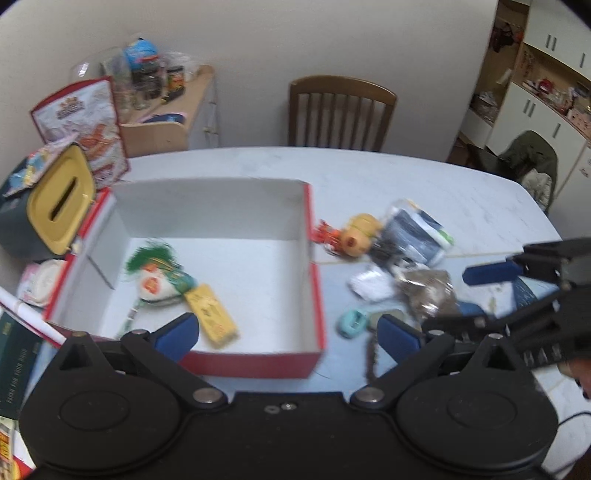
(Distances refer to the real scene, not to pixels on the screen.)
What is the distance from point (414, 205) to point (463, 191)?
21.7 cm

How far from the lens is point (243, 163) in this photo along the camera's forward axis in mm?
481

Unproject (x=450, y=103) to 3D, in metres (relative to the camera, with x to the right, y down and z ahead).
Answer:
(0.674, -0.657, 0.924)

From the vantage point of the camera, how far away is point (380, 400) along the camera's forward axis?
5.7 centimetres

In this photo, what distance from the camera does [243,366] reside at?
0.740 ft

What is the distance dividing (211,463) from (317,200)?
0.415 metres

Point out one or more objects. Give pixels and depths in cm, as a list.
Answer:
- worktop [369, 177]: 47.3 cm
- yellow pack [212, 321]: 27.0 cm
- tasselled sachet [163, 283]: 28.3 cm

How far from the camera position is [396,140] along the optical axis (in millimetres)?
1091

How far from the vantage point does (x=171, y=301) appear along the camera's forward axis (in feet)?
0.975

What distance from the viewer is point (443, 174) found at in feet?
1.641

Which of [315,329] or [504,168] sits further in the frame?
[504,168]

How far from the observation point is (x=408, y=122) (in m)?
1.015

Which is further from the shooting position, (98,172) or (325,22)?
(325,22)

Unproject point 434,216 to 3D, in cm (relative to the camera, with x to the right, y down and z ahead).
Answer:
(23.6, -6.2, 42.5)

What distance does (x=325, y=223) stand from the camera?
39.3 cm

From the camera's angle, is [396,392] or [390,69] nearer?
[396,392]

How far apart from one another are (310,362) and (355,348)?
0.095 m

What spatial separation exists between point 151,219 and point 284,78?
80.2 centimetres
